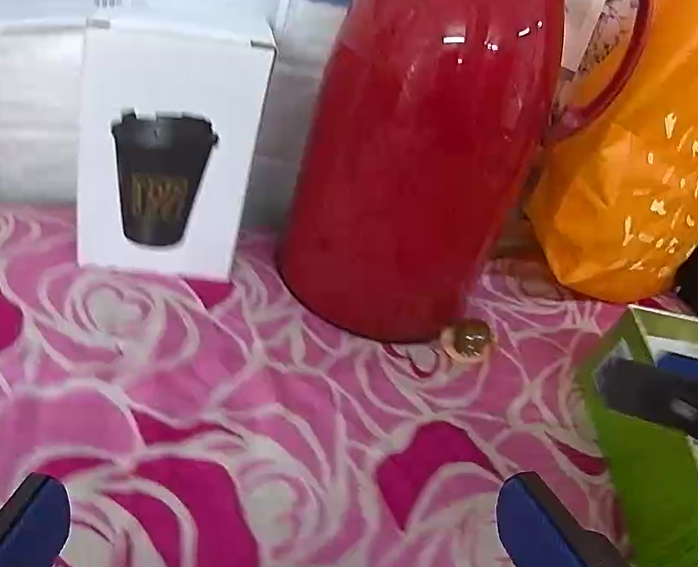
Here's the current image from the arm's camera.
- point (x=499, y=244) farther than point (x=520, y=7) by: 215 mm
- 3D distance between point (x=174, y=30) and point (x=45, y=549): 225 mm
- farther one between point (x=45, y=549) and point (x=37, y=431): Point (x=37, y=431)
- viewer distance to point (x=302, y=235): 318 mm
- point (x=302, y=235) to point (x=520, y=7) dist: 185 mm
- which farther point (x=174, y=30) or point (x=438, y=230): Point (x=438, y=230)
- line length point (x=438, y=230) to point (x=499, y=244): 171 mm
